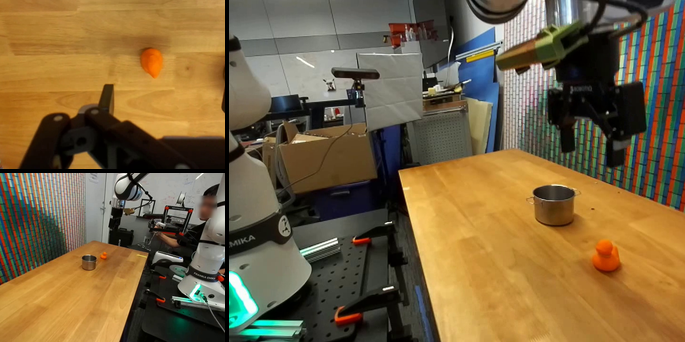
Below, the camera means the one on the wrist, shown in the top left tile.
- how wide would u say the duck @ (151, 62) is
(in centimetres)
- roughly 4.0 centimetres
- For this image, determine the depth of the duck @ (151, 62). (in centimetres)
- Somewhere near 33.8 centimetres.
